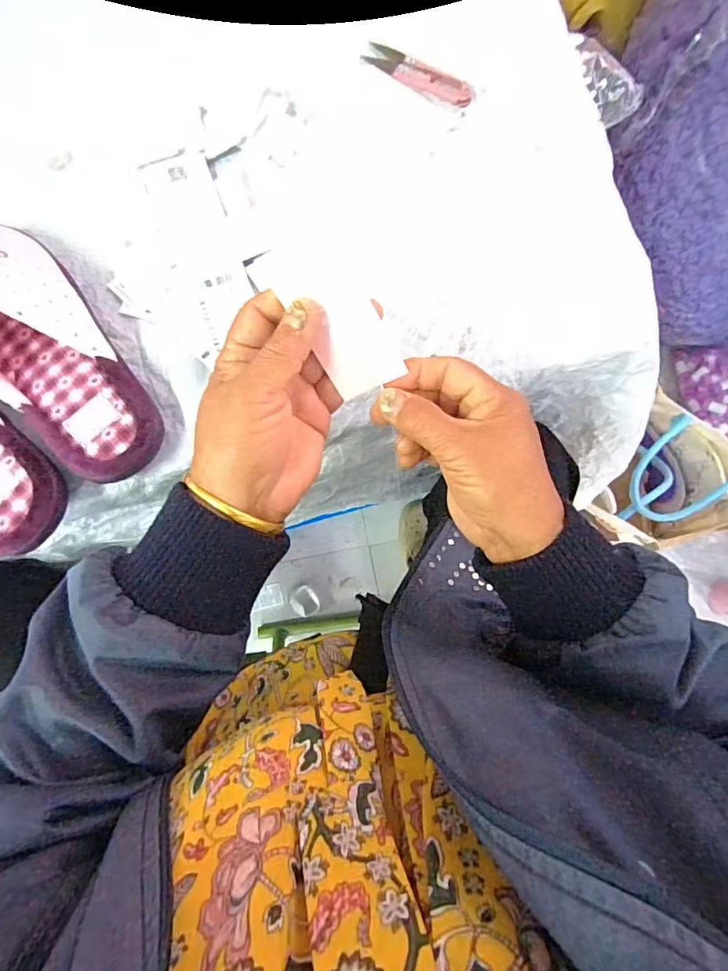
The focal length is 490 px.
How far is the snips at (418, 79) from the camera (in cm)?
42.9
